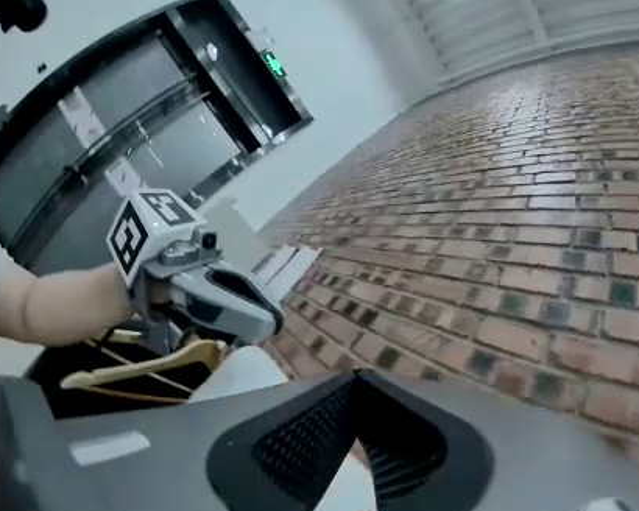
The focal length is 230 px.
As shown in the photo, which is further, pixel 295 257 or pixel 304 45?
pixel 304 45

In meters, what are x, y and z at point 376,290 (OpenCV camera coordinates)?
(0.144, 0.091, 0.587)

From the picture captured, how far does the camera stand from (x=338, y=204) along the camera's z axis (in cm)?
134.0

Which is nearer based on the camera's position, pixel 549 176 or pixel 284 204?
pixel 549 176

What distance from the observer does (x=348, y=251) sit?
0.84 metres

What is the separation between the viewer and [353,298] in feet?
2.06

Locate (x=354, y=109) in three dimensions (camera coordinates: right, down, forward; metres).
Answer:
(0.401, -1.900, 2.759)

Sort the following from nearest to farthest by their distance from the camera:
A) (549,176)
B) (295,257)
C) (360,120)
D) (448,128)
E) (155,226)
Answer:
(155,226), (549,176), (295,257), (448,128), (360,120)

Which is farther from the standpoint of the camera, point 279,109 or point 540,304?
point 279,109

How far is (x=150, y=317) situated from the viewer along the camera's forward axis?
0.669 ft

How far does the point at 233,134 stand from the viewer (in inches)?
90.31

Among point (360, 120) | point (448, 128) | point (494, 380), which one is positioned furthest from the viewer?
point (360, 120)

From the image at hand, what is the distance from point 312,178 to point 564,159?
2399 millimetres

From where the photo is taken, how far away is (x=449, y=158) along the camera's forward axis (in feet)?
2.96

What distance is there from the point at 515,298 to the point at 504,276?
0.06 meters

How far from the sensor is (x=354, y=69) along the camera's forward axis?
2668 millimetres

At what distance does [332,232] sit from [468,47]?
12.919 feet

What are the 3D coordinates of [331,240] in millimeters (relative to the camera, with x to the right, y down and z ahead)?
(49, -64, 1011)

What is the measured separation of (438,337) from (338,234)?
686 millimetres

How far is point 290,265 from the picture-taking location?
3.584 feet

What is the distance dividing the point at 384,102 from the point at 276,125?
1.69 meters

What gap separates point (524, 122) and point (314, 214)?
1263mm

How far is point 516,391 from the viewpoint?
225mm
